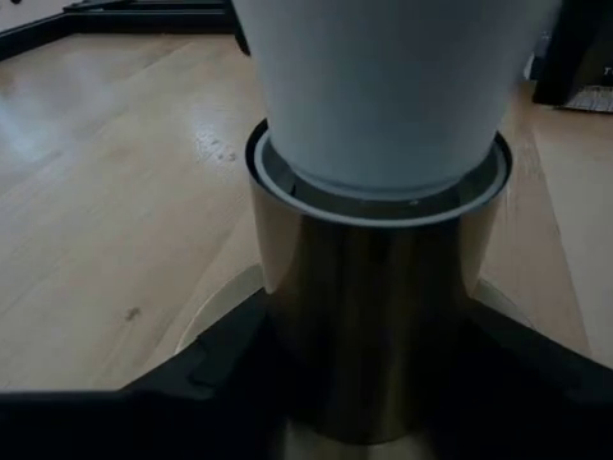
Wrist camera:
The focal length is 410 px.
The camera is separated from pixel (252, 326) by 3.2 in.
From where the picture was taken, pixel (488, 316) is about 3.3 in away.
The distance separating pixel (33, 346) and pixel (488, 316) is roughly 5.6 in.
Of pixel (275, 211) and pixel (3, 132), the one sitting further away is pixel (3, 132).
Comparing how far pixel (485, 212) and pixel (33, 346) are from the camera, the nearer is pixel (485, 212).
